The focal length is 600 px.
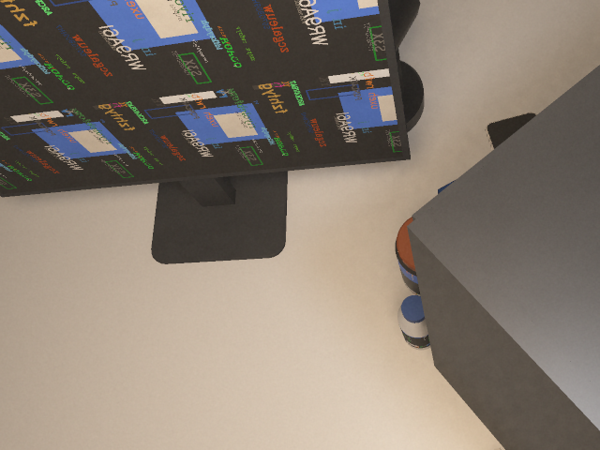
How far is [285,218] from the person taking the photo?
0.924 metres

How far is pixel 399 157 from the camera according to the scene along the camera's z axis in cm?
78.2

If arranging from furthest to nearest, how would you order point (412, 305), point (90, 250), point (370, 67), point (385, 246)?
point (90, 250) → point (385, 246) → point (412, 305) → point (370, 67)

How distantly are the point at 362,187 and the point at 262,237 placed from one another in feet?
0.563

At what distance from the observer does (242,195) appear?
0.955 m

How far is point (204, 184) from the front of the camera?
887 millimetres

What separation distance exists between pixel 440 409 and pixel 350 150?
0.353 meters

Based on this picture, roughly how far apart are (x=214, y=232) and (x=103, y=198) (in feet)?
0.740

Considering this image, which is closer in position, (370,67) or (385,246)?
(370,67)

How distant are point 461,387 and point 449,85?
1.596 ft

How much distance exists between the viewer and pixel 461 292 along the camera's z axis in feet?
1.113

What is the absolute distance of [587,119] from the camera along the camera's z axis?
0.345m

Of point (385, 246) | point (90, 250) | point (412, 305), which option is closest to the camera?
point (412, 305)

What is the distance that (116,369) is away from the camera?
0.906 meters

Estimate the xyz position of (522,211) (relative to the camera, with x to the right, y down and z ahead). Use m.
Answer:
(0.123, -0.008, 0.334)

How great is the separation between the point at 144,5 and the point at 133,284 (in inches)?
20.71

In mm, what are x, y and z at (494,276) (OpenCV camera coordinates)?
(104, 27, 324)

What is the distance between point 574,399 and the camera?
0.293 metres

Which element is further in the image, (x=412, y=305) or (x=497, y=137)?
(x=497, y=137)

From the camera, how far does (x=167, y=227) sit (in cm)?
96.6

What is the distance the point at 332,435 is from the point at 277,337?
15.4cm

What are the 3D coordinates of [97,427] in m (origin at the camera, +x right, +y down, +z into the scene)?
(-0.294, 0.294, 0.879)

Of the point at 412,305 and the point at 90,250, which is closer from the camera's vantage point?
the point at 412,305
